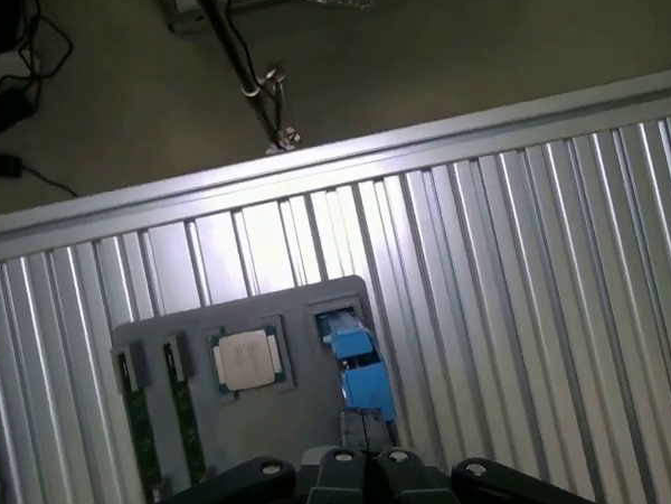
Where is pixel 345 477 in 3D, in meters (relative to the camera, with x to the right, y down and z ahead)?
(0.002, 0.050, 0.097)

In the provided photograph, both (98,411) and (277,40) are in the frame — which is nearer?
(98,411)

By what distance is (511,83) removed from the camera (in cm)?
121.8

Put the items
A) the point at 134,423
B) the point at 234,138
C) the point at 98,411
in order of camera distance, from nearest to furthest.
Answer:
the point at 134,423, the point at 98,411, the point at 234,138

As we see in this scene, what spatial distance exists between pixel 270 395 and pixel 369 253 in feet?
0.45

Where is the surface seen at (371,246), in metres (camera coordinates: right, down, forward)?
(0.029, -0.004, 0.359)

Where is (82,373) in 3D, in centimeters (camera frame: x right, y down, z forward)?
(-20.5, 9.8, 34.9)

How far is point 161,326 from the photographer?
344mm

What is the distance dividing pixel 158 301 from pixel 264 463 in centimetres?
28.3

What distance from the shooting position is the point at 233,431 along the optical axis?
340 mm

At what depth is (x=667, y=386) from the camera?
35.6 centimetres

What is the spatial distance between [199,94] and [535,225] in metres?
1.08

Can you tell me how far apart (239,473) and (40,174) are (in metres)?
1.37

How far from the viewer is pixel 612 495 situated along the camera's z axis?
35.3 centimetres

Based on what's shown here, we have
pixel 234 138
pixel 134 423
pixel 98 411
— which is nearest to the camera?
pixel 134 423

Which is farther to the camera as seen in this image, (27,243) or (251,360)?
(27,243)

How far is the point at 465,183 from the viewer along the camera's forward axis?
0.36m

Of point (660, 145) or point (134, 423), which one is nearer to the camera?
point (134, 423)

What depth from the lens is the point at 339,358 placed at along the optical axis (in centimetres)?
19.4

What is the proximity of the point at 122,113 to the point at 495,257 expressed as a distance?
117.3 centimetres

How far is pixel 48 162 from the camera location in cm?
118.9

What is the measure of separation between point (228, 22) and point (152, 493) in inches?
15.15

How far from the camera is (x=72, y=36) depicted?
121.3cm
